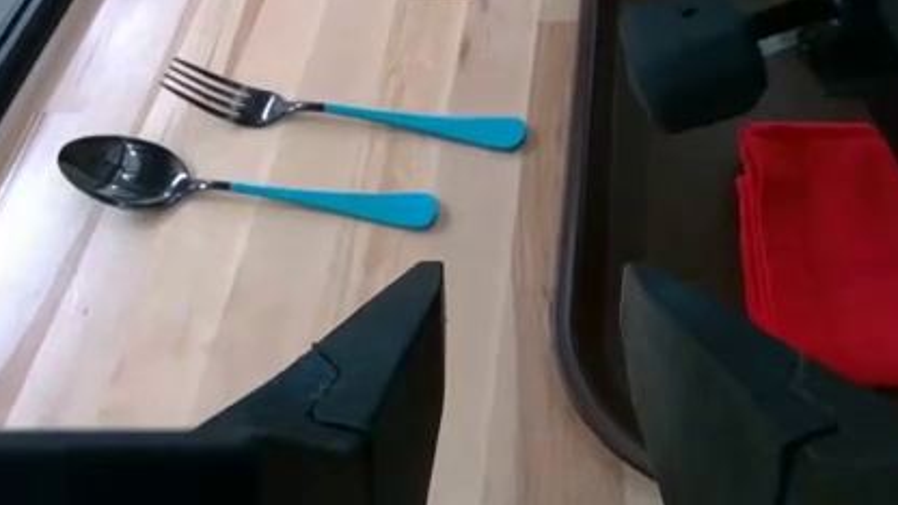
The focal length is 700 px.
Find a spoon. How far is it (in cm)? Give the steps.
Position in the image: (126, 171)
Edge pixels: (60, 161), (432, 223)
Size in the image = √((432 - 60)² + (223 - 161)²) = 377 px
Real size ≈ 19.5 cm
Depth = focal length × real size / size in the image = 700 × 19.5 / 377 = 36.2 cm
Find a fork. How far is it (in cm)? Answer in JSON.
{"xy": [242, 104], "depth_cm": 39.2}
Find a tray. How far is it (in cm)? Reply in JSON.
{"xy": [650, 184], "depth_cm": 33.6}
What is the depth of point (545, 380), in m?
0.293
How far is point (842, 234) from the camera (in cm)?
30.1
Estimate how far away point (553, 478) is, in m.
0.272
